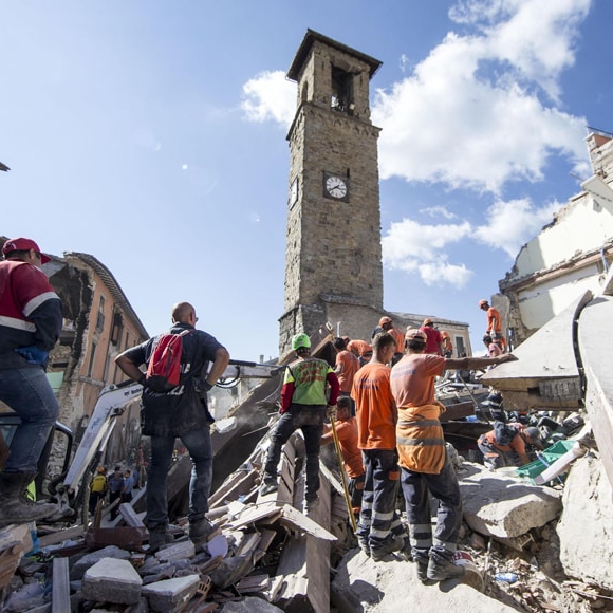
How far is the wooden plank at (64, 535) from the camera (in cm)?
318.8
